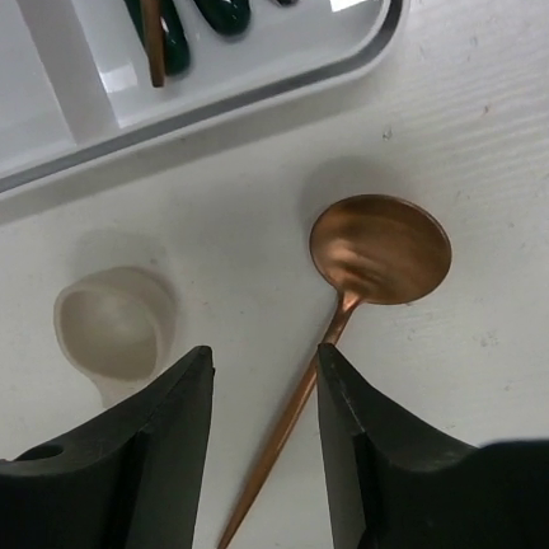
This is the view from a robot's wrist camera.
1. If the hand sits mid-frame, which side of it, right or left, has more room to spare because of the white tray at (48, 56)?
right
2. A puck slides from the white tray at (48, 56) horizontally toward the left border of the image. Will it go over the image's central vertical line?
no
